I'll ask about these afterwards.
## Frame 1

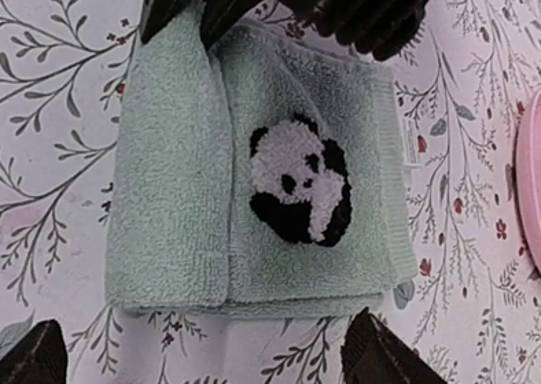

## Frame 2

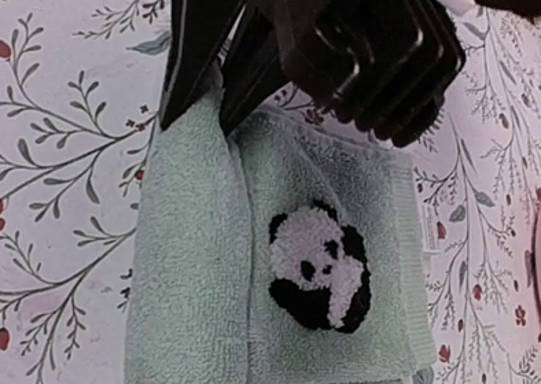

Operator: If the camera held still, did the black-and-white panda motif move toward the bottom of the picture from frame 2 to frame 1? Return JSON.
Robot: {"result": "no"}
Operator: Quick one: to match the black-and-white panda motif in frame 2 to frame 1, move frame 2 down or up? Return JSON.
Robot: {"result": "up"}
